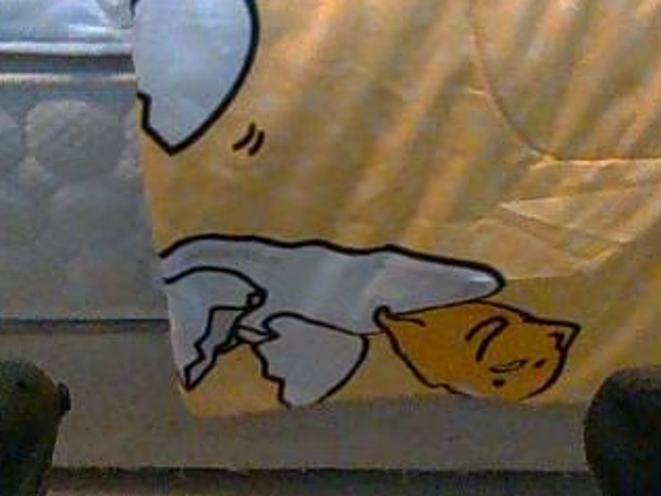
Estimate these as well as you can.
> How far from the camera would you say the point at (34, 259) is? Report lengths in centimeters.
Approx. 62.5 cm
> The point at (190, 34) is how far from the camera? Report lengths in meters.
Approx. 0.524 m
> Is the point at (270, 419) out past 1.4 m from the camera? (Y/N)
N
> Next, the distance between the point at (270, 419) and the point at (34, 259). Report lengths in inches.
Approx. 10.5 in
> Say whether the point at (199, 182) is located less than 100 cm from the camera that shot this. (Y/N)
Y
